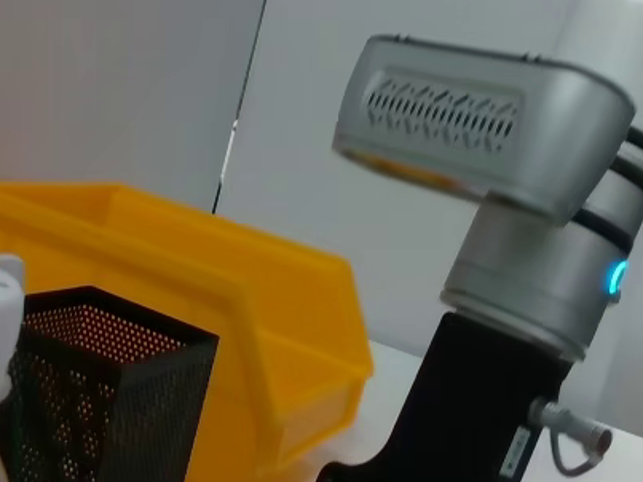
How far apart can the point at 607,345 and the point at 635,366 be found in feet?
6.413

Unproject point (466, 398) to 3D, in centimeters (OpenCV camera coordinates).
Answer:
(5.5, 5.9, 36.9)

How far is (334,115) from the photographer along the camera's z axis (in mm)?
908

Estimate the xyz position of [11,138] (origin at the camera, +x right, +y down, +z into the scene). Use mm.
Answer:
(-207, -69, 651)

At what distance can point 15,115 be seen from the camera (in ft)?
2.118

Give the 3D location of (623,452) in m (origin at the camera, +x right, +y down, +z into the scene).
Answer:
(0.236, 0.165, 0.771)

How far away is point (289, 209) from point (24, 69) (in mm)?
347

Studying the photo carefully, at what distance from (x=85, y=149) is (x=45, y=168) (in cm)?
4.4

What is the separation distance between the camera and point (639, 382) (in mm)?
2713

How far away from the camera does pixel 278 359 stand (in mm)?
611

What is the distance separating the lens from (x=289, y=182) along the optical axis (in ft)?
3.053

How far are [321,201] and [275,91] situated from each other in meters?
0.114

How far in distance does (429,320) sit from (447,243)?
7.4 cm

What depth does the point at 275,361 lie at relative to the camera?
61.1 cm

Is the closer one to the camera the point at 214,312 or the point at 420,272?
the point at 214,312

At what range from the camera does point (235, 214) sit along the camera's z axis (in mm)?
952

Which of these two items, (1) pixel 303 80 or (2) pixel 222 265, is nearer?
(2) pixel 222 265

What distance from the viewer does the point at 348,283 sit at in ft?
1.976

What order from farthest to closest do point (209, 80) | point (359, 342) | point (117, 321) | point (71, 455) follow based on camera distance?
point (209, 80)
point (359, 342)
point (117, 321)
point (71, 455)

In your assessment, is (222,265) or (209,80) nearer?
(222,265)

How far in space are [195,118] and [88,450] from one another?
53.6 centimetres

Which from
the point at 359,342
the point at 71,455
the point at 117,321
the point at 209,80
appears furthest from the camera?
the point at 209,80

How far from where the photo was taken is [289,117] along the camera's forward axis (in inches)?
36.29
